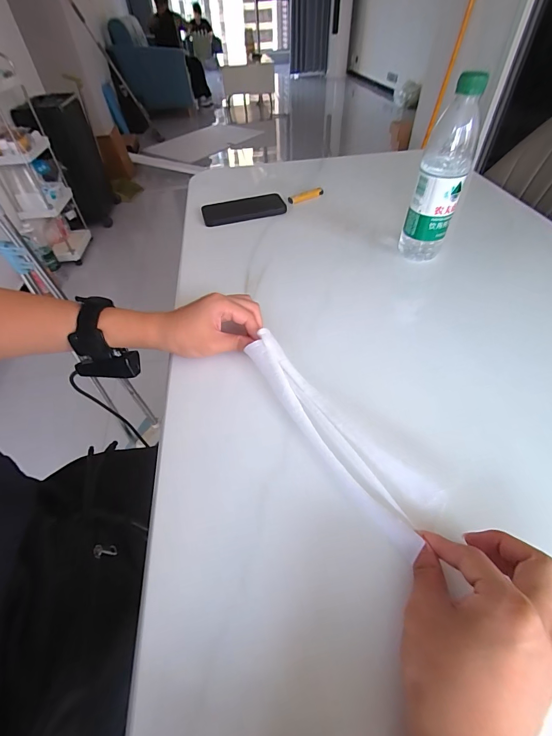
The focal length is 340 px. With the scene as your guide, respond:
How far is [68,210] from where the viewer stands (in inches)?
89.49

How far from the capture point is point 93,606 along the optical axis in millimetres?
359

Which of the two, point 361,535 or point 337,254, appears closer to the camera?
point 361,535

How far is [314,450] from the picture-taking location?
12.46 inches

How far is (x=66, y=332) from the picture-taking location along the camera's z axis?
0.365 m

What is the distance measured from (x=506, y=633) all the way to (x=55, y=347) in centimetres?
44.4

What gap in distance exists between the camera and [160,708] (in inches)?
8.31

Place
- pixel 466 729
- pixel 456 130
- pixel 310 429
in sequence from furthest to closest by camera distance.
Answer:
pixel 456 130 > pixel 310 429 > pixel 466 729

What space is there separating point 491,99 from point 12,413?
2.949m

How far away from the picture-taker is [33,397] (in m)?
1.383

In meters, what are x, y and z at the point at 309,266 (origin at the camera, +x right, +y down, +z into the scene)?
(0.064, -0.193, 0.652)

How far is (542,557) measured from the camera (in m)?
0.220

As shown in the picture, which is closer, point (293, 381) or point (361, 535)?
point (361, 535)

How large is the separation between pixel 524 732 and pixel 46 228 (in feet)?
8.767

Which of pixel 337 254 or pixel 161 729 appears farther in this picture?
pixel 337 254

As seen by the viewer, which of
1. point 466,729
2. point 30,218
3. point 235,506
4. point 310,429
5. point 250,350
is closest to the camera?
point 466,729

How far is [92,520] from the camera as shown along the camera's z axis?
16.83 inches

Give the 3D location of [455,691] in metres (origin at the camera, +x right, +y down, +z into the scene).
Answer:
(0.090, 0.163, 0.172)

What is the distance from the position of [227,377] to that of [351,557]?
8.81 inches

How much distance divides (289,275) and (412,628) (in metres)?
0.572

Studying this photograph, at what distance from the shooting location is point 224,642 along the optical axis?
0.232m

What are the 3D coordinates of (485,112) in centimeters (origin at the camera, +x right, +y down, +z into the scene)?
(125.9, -153.6, 205.2)

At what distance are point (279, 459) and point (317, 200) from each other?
61.8 cm
